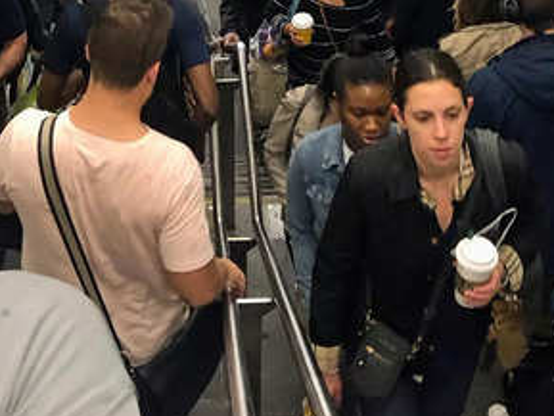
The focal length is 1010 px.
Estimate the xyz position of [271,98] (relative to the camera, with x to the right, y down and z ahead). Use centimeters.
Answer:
(-3, -55, 509)

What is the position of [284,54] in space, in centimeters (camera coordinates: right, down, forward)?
(4, -75, 493)

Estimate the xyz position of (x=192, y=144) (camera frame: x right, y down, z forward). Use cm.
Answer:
(-32, -24, 387)

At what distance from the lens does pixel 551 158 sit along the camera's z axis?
3380 mm

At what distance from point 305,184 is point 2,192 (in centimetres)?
107

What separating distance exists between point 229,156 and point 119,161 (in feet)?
8.13

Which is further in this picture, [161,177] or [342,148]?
[342,148]

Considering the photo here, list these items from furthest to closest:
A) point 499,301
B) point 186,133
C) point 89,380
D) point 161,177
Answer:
1. point 186,133
2. point 499,301
3. point 161,177
4. point 89,380

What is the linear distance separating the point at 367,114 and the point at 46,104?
1189 millimetres

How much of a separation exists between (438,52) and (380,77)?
0.41 m

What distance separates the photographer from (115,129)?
2.32 meters

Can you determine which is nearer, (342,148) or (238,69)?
(342,148)

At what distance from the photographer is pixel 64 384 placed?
28.0 inches

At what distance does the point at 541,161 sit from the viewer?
3383mm

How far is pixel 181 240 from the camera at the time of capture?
2.34 metres

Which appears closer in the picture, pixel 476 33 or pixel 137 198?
pixel 137 198

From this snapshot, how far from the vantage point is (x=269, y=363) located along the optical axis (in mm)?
4746

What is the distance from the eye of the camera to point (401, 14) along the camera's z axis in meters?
4.95

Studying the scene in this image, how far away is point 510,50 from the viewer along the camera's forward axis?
3.46m

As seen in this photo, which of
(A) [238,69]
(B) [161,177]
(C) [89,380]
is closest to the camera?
(C) [89,380]

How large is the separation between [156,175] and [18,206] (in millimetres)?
358

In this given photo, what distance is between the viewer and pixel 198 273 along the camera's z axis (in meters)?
2.39

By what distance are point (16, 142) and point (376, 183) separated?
92 cm
